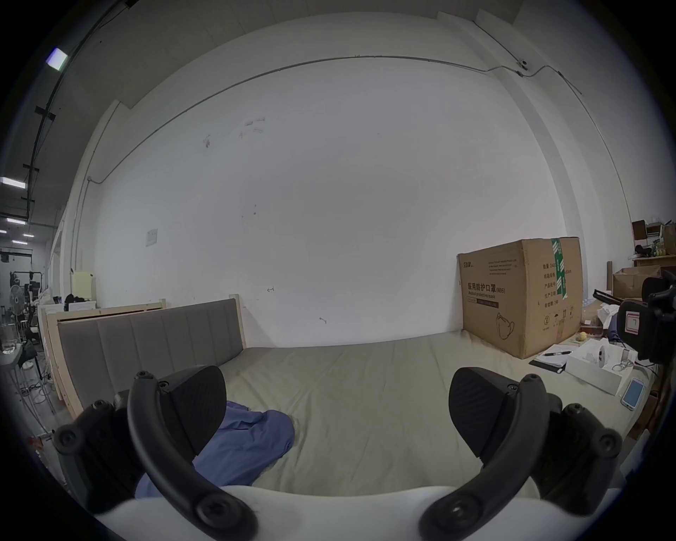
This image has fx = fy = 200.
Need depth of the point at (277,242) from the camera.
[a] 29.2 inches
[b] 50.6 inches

[b] 50.6 inches

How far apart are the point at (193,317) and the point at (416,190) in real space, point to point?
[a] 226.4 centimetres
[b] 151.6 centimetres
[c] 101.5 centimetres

[b] 151.6 centimetres

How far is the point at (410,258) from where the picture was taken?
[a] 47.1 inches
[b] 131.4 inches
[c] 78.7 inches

[a] 47.1 inches

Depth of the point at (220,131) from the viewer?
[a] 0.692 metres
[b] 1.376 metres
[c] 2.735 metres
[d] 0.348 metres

[b] 1.376 metres

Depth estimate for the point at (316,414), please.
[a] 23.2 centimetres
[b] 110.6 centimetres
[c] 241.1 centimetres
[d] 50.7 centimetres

[d] 50.7 centimetres

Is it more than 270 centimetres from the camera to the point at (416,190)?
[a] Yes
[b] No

[b] No

